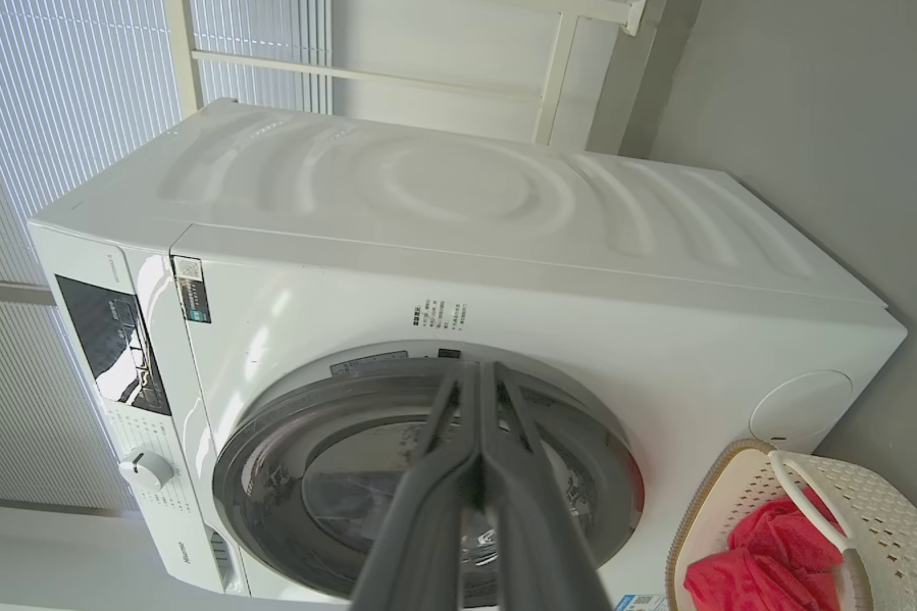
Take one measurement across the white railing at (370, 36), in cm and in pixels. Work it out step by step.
Actual size: about 84.5 cm
Opposite edges: (169, 36), (573, 36)
Size in the image = 573 - 169 = 404 px
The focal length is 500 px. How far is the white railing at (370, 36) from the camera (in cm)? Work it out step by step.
Distance = focal length * actual size / size in the image = 500 * 84.5 / 404 = 104.6 cm
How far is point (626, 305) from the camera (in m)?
0.431
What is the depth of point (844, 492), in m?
0.414
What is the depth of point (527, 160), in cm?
69.0
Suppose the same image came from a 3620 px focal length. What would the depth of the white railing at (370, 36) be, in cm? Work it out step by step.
Distance = focal length * actual size / size in the image = 3620 * 84.5 / 404 = 757.2 cm
